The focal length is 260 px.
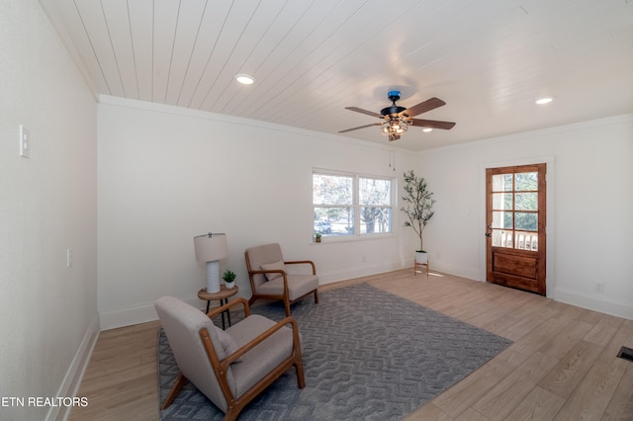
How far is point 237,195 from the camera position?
3.75 metres

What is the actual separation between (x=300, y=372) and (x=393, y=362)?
922mm

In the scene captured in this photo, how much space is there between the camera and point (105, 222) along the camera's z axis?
2959 millimetres

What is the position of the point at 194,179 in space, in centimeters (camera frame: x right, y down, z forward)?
(-163, -41, 344)

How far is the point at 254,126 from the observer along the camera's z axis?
3869mm

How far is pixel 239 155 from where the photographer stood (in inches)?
148

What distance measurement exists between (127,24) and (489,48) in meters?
2.66

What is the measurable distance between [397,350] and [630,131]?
162 inches

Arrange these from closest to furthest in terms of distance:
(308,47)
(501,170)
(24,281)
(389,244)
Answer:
(24,281), (308,47), (501,170), (389,244)

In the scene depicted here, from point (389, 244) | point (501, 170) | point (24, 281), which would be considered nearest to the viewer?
point (24, 281)

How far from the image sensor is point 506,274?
178 inches

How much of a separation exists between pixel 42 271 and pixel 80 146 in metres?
1.31

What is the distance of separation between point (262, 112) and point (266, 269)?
215cm

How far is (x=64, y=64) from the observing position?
6.23 ft

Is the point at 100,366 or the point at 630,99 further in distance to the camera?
the point at 630,99

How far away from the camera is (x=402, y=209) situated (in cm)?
568

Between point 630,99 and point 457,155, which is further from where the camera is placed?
point 457,155

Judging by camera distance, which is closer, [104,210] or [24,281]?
[24,281]

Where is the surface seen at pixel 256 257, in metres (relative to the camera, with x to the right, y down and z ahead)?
(-0.83, 0.65, 3.59)

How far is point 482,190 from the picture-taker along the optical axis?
4.84 metres

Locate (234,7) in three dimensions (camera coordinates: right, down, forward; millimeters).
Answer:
(-512, -1275, 1620)

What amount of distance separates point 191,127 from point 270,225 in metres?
1.74

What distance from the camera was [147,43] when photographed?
1999 millimetres
